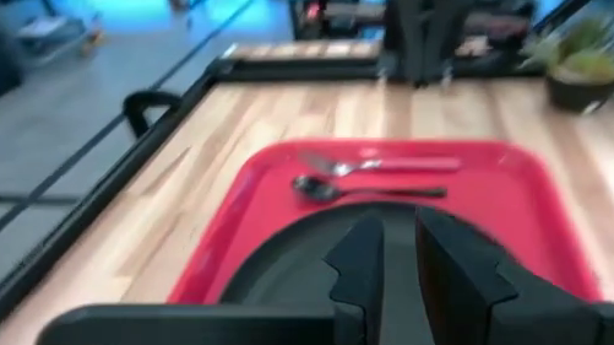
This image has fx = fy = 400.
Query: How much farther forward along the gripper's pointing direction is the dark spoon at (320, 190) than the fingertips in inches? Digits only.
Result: 12.3
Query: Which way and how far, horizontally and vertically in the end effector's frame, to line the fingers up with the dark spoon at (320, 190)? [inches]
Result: left: 2.2, then down: 5.3
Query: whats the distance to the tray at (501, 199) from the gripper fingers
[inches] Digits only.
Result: 13.8
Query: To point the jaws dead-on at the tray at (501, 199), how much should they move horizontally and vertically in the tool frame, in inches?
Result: right: 5.6, then down: 5.3
